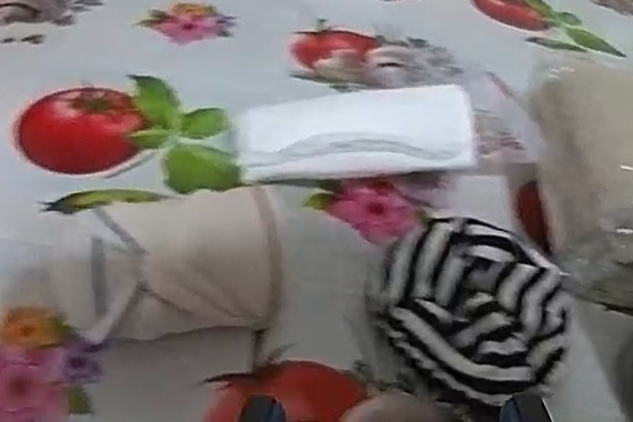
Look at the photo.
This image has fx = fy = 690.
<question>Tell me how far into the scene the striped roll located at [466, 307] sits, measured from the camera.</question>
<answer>24.5 cm</answer>
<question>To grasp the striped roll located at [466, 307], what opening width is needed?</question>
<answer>7.8 cm</answer>
